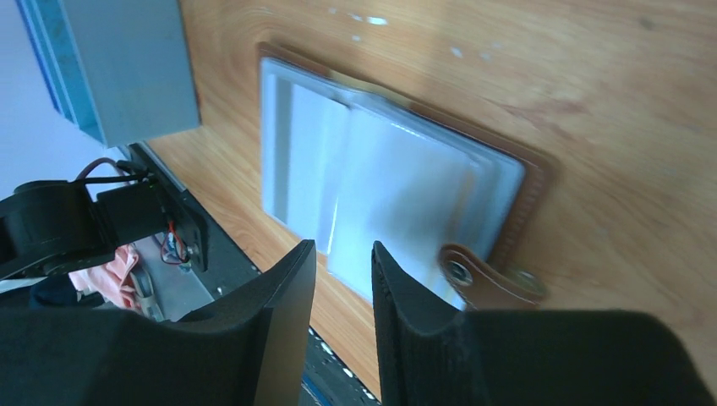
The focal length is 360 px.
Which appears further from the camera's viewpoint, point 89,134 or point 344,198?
point 89,134

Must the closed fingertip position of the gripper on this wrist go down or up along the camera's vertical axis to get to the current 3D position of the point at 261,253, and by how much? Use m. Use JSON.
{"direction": "down", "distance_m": 0.023}

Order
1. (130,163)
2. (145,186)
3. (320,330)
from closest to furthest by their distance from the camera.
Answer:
(320,330)
(145,186)
(130,163)

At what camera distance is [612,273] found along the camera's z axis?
0.110 m

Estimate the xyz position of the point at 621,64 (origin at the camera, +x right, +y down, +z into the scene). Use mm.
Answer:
(69, -35, 93)

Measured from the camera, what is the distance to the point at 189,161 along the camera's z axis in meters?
0.347

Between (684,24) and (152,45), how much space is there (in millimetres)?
284

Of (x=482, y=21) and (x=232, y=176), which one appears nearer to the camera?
(x=482, y=21)

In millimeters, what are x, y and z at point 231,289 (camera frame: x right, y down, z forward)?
(-124, 89, 364)

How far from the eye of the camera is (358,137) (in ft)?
0.504

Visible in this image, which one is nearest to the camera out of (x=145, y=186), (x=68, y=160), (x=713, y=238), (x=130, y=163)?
(x=713, y=238)

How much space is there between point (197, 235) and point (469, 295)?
31.5 centimetres

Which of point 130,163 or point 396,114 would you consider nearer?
point 396,114

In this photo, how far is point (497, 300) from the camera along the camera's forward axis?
126 millimetres

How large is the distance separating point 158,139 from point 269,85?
271 millimetres

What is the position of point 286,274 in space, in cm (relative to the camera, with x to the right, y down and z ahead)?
(-1.9, 2.1, 10.2)

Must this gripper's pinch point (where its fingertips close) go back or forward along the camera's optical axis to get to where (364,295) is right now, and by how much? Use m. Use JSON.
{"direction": "forward", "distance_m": 0.040}

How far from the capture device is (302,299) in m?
0.113

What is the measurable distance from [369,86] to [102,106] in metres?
0.197

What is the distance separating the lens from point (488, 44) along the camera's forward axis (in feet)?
0.377

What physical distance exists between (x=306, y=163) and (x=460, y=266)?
9.4 cm

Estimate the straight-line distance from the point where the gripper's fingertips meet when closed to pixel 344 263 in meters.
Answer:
0.042

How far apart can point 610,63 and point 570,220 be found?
46 millimetres

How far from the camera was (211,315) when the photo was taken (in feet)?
0.237

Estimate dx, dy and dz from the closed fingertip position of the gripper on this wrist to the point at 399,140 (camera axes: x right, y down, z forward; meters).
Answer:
(0.023, -0.043, -0.010)

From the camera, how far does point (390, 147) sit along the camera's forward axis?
14.4cm

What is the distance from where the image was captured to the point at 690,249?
9.4cm
